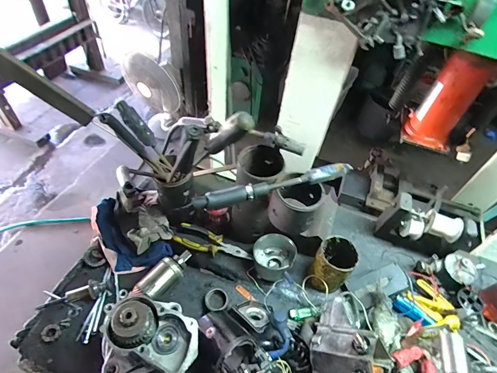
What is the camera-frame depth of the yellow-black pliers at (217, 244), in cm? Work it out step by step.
Edge pixels: (174, 232), (253, 258)
True span across the line of sight ≈ 18.5 cm
Span in the image = √((253 - 174)² + (258 - 232)²) = 83 px
Focal length ≈ 300 px
Depth = focal length × true span / span in the image = 300 × 18.5 / 83 = 66.9 cm
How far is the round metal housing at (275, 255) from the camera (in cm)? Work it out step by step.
Edge pixels: (274, 233), (274, 282)
True span across the line of sight ≈ 10.5 cm
Span in the image = 282 - 233 = 49 px
Depth = focal length × true span / span in the image = 300 × 10.5 / 49 = 64.3 cm
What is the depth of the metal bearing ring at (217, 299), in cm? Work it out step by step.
Edge pixels: (203, 299), (228, 299)
True span across the line of sight ≈ 5.0 cm
Span in the image = 228 - 203 = 25 px
Depth = focal length × true span / span in the image = 300 × 5.0 / 25 = 60.0 cm
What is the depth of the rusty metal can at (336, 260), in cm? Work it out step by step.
Edge pixels: (346, 238), (320, 291)
True span across the line of sight ≈ 12.2 cm
Span in the image = √((346 - 320)² + (291 - 238)²) = 59 px
Depth = focal length × true span / span in the image = 300 × 12.2 / 59 = 62.0 cm
